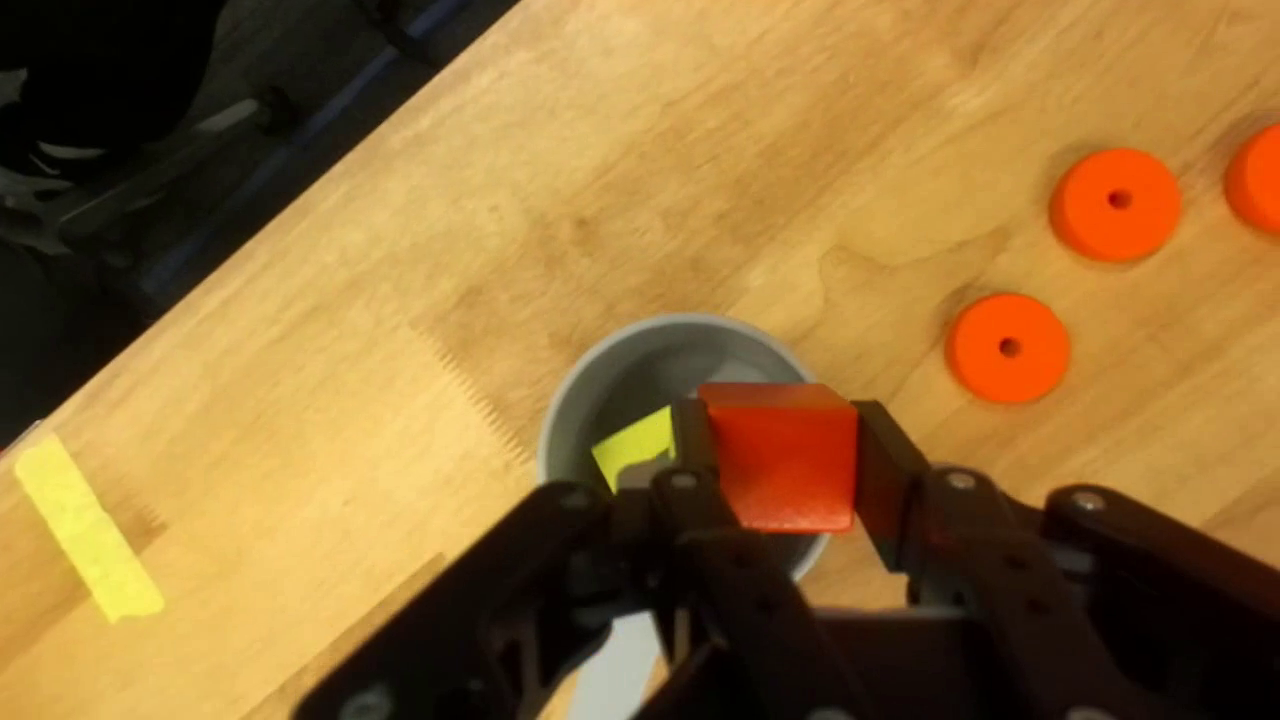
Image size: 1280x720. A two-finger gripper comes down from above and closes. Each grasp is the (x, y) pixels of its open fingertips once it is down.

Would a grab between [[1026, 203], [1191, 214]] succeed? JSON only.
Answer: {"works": true}

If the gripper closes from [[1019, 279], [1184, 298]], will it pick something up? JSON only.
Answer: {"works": false, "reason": "misses"}

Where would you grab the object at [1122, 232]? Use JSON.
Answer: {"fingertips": [[1057, 139], [1159, 284]]}

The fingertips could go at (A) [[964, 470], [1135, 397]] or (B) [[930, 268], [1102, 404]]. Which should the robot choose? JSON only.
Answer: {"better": "B", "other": "misses"}

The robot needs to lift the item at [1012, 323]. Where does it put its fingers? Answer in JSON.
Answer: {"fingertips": [[974, 267], [1027, 433]]}

